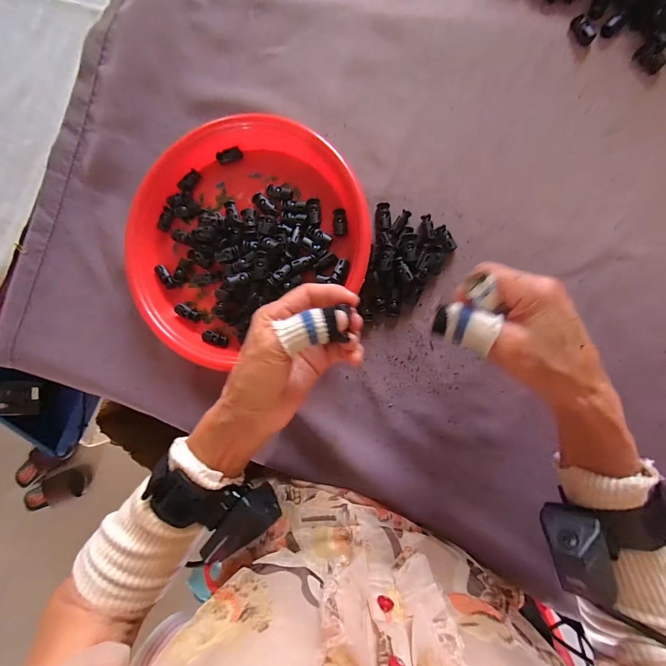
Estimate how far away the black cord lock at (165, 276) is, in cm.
36.9
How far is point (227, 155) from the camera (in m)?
0.36
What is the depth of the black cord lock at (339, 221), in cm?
34.2
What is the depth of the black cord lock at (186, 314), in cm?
36.5
